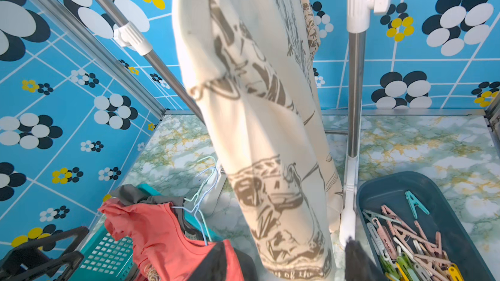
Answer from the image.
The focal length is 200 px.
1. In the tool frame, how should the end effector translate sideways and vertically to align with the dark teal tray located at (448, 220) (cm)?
31.8 right; 21.4 down
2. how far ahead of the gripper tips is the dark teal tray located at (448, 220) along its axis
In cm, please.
21.7
